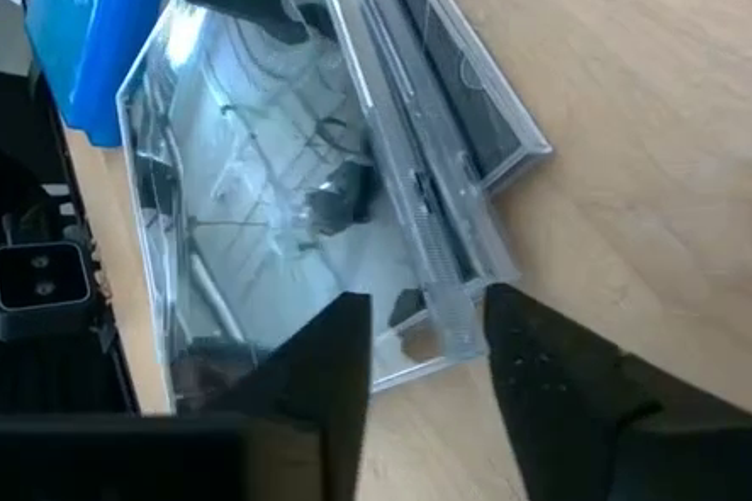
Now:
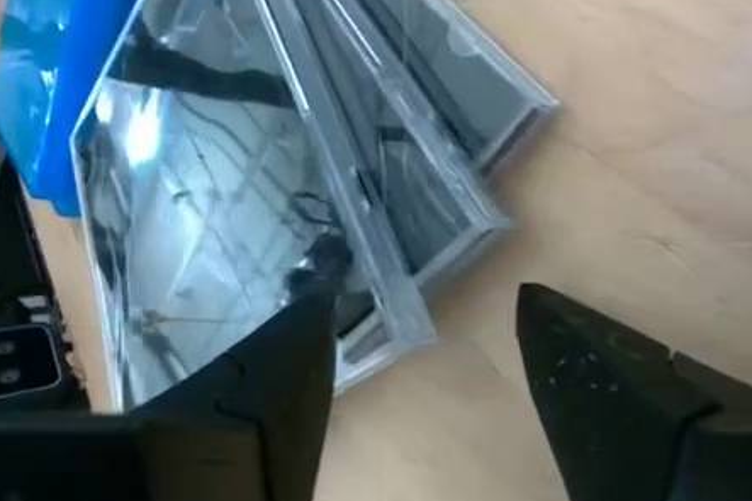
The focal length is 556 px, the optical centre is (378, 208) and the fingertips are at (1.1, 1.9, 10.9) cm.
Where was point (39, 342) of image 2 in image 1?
[71, 259]
